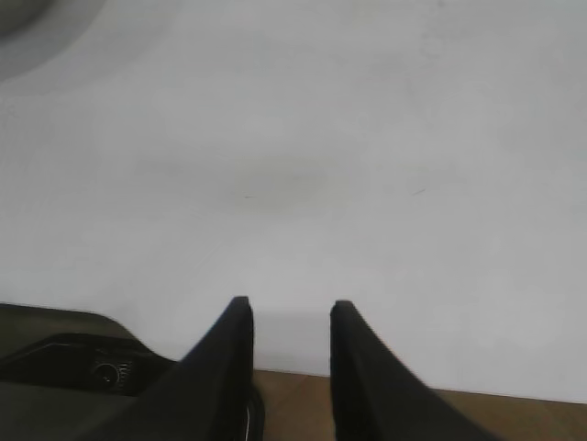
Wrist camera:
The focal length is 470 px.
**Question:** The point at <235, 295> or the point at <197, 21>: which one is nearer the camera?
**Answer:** The point at <235, 295>

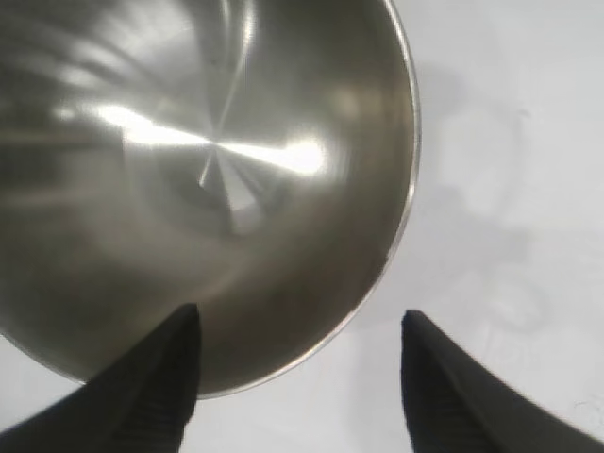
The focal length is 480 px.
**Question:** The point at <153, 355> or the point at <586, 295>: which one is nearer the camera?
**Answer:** The point at <153, 355>

